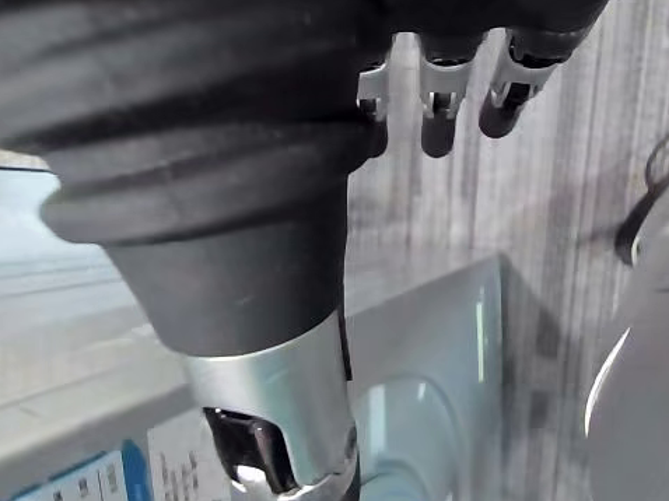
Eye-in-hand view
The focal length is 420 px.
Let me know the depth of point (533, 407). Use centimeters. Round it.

Roughly 60 cm

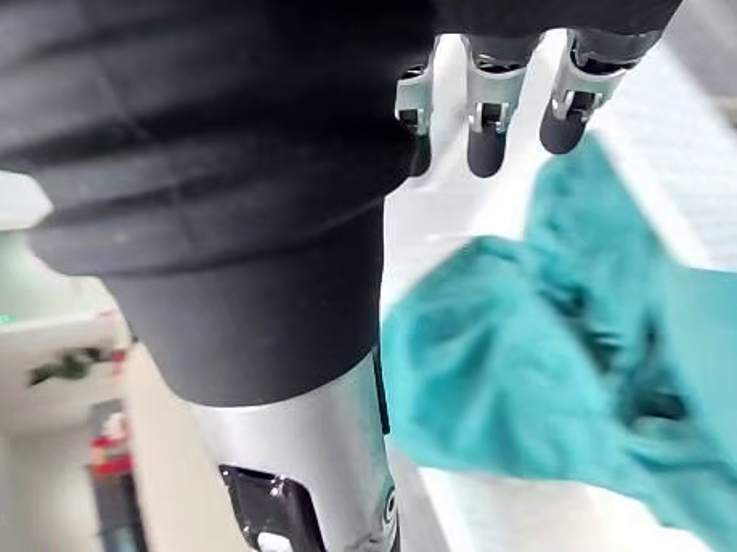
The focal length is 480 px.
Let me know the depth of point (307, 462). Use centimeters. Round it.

Roughly 7 cm

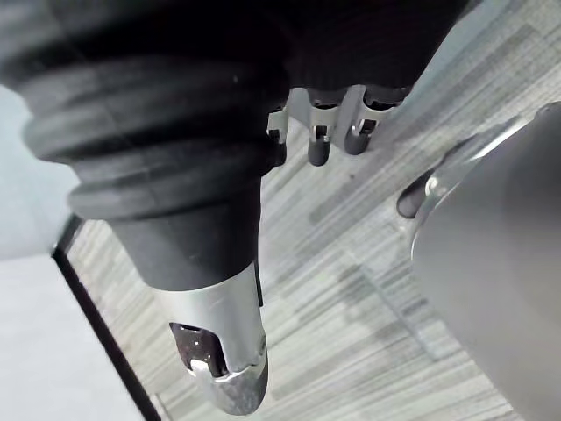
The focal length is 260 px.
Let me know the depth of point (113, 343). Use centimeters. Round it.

Roughly 103 cm

